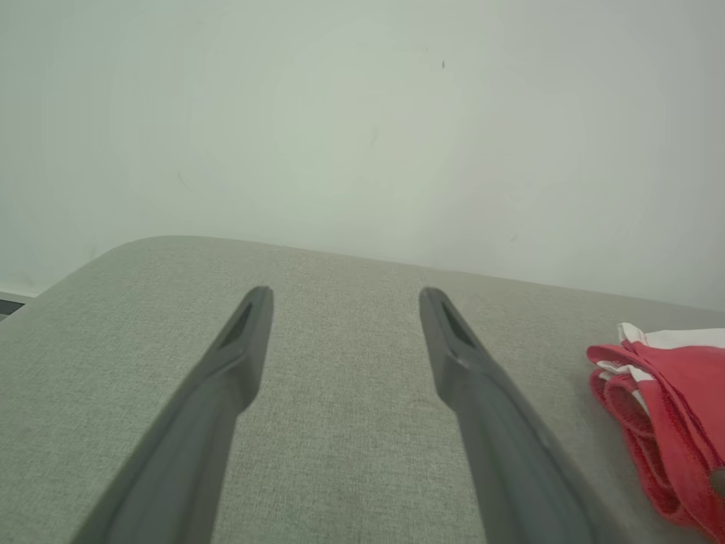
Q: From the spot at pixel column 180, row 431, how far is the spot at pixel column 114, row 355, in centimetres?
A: ~26.1 cm
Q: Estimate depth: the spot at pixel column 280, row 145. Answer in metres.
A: ~0.603 m
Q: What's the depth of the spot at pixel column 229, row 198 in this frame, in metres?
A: ~0.639 m
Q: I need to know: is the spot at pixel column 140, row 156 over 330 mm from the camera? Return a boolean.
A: true
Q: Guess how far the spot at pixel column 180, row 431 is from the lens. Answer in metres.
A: ~0.062 m
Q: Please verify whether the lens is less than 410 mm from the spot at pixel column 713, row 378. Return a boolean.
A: true
